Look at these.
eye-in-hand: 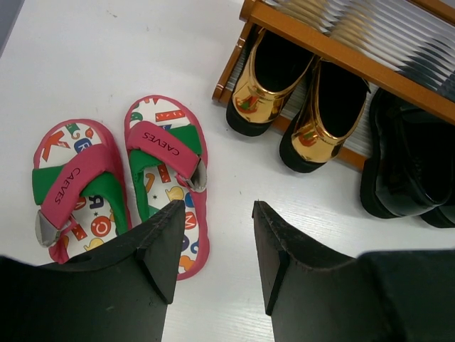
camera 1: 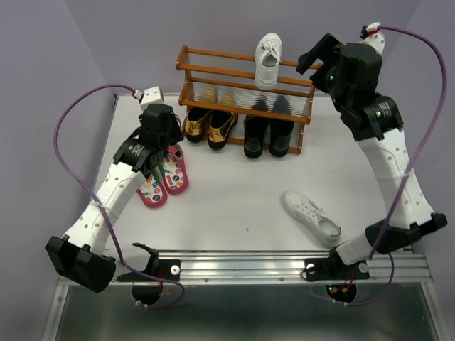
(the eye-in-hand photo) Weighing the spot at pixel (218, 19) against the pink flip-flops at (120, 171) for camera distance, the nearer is the pink flip-flops at (120, 171).
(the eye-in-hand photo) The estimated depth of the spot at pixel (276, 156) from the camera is 0.442 m.
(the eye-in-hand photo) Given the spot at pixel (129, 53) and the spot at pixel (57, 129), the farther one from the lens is the spot at pixel (129, 53).
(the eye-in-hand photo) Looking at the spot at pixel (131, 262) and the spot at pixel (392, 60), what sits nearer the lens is the spot at pixel (131, 262).
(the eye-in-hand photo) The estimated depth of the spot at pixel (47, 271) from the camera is 0.042 m.
